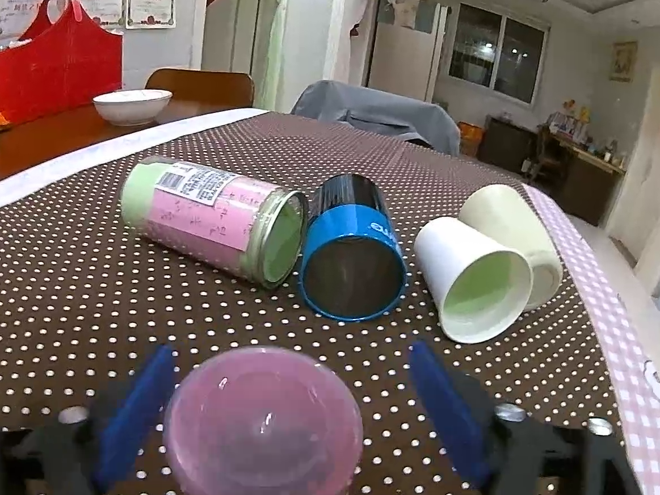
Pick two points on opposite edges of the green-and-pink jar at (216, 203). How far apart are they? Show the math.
Physical span ≈ 6.3 cm
Opposite edges: (198, 259), (227, 171)
Span in pixels = sqrt((227 - 198)^2 + (259 - 171)^2) = 93 px
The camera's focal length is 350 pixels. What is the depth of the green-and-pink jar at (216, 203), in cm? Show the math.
Depth = focal length * physical span / span in pixels = 350 * 6.3 / 93 = 23.7 cm
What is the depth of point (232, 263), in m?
0.223
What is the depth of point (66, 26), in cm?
63.0
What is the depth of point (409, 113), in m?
0.914
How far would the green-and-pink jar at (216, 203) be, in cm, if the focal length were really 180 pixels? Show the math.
Depth = focal length * physical span / span in pixels = 180 * 6.3 / 93 = 12.2 cm
